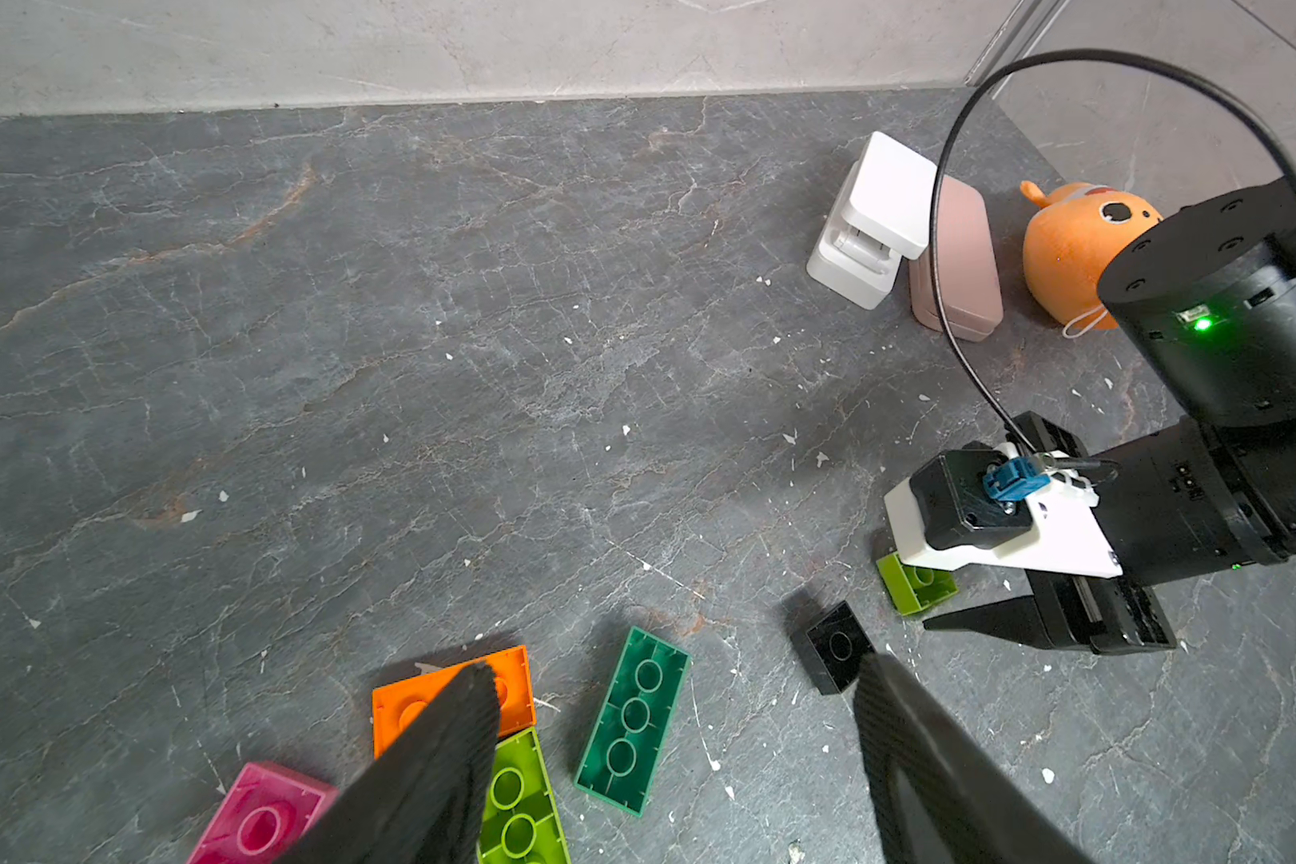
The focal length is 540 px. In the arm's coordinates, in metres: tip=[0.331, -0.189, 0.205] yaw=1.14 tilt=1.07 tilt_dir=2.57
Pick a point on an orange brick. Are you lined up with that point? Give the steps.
Orange brick: at (518, 682)
Spot straight below the gripper: (579, 741)
Gap right in the image ≈ -0.031 m
Gap up in the image ≈ 0.021 m
Image right, in the arm's axes = (cos(yaw), sin(yaw)) = (cos(1.14), sin(1.14)) = (0.418, 0.909)
Image up, in the arm's axes = (-sin(yaw), cos(yaw)) = (-0.909, 0.418)
Move = gap right × image right + gap up × image up = -0.031 × (0.418, 0.909) + 0.021 × (-0.909, 0.418) = (-0.032, -0.019) m
Target = tip + move = (0.331, -0.189) + (-0.032, -0.019) = (0.299, -0.208) m
Distance to move = √((-0.032)² + (-0.019)²) = 0.037 m
Lined up (within 0.02 m)? 0.037 ≥ 0.02, so no
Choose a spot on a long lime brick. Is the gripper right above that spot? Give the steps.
Long lime brick: at (521, 827)
Spot straight below the gripper: (579, 741)
Gap right in the image ≈ -0.022 m
Gap up in the image ≈ -0.028 m
Image right, in the arm's axes = (cos(yaw), sin(yaw)) = (cos(1.14), sin(1.14)) = (0.418, 0.909)
Image up, in the arm's axes = (-sin(yaw), cos(yaw)) = (-0.909, 0.418)
Move = gap right × image right + gap up × image up = -0.022 × (0.418, 0.909) + (-0.028) × (-0.909, 0.418) = (0.016, -0.032) m
Target = tip + move = (0.331, -0.189) + (0.016, -0.032) = (0.347, -0.221) m
Distance to move = √(0.016² + (-0.032)²) = 0.036 m
Lined up (within 0.02 m)? 0.036 ≥ 0.02, so no
